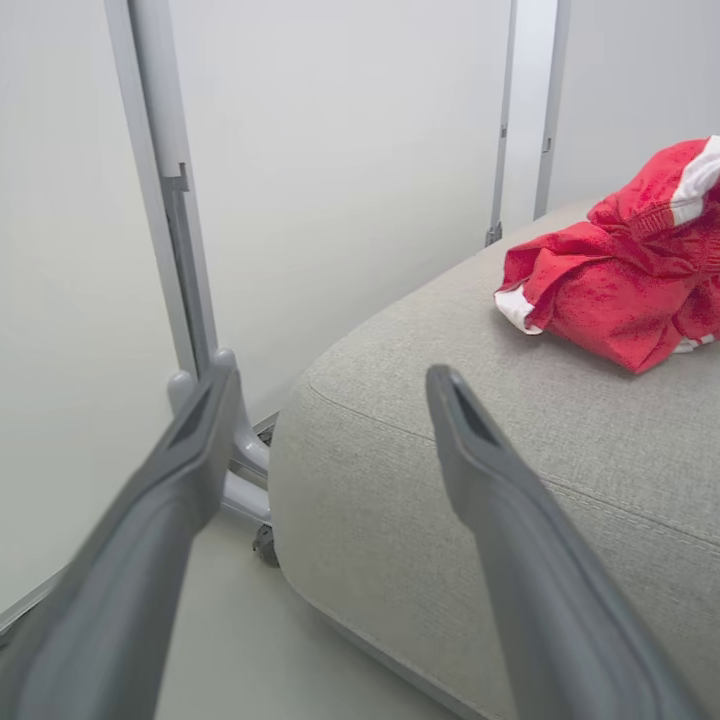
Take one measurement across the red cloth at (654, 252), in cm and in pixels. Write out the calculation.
Actual span ≈ 13.2 cm
Edges: (616, 193), (711, 340)
Apparent span = sqrt((711 - 616)^2 + (340 - 193)^2) = 175 px
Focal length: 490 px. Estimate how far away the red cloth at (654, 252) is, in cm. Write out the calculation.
Distance from the camera = focal length * actual span / apparent span = 490 * 13.2 / 175 = 37.0 cm
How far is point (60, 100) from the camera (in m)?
0.465
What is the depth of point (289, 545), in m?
0.467
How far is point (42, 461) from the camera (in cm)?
53.0
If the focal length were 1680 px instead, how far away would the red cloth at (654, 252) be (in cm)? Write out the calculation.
Distance from the camera = focal length * actual span / apparent span = 1680 * 13.2 / 175 = 126.7 cm
